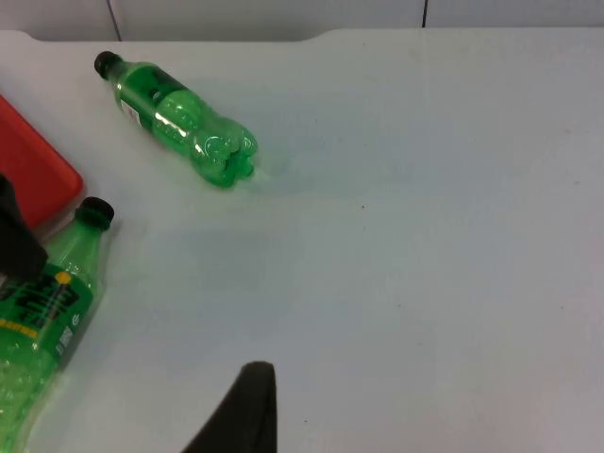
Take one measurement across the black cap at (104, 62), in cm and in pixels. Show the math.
Actual size: about 2.7 cm
Endpoints: (98, 72), (113, 52)
Size in pixels = sqrt((113 - 98)^2 + (72 - 52)^2) = 25 px
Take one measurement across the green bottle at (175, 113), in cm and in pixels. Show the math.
Actual size: about 5.7 cm
Endpoints: (157, 139), (191, 91)
Size in pixels = sqrt((191 - 157)^2 + (139 - 91)^2) = 59 px
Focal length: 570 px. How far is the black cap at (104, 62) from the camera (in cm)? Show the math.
Distance from the camera = focal length * actual size / size in pixels = 570 * 2.7 / 25 = 61.6 cm
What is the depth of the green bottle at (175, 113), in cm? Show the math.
Distance from the camera = focal length * actual size / size in pixels = 570 * 5.7 / 59 = 55.1 cm
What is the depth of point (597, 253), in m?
0.48
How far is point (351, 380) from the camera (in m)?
0.42
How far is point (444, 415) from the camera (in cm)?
40.1
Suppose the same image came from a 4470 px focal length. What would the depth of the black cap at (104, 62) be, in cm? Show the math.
Distance from the camera = focal length * actual size / size in pixels = 4470 * 2.7 / 25 = 482.8 cm
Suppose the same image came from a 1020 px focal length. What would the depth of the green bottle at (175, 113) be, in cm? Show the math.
Distance from the camera = focal length * actual size / size in pixels = 1020 * 5.7 / 59 = 98.5 cm
